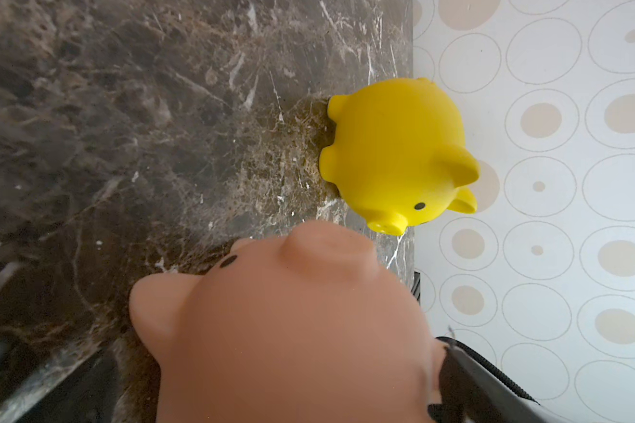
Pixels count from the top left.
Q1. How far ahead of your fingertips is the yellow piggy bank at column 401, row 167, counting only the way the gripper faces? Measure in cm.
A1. 14.3cm along the approach axis.

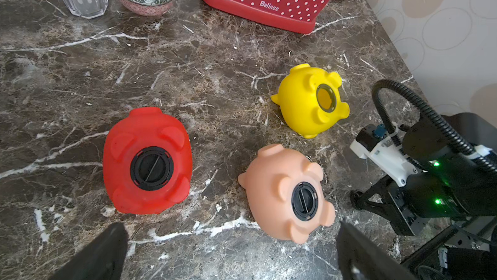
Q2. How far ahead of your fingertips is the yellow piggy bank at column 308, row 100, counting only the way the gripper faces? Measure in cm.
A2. 25.0cm along the approach axis.

